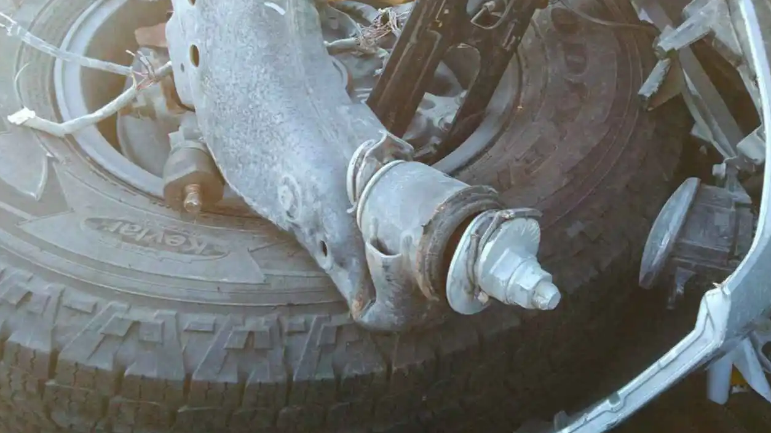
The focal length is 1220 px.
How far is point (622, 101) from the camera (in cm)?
111.3
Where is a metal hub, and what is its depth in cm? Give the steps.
Position in the image: (340, 31)
Edge pixels: (53, 77), (517, 81)
Size in pixels = √((517 - 53)² + (81 - 77)²) = 464 px
True size ≈ 45.7 cm
Depth = focal length × true size / size in pixels = 1220 × 45.7 / 464 = 120.2 cm
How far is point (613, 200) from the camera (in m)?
1.03
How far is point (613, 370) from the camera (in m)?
1.05
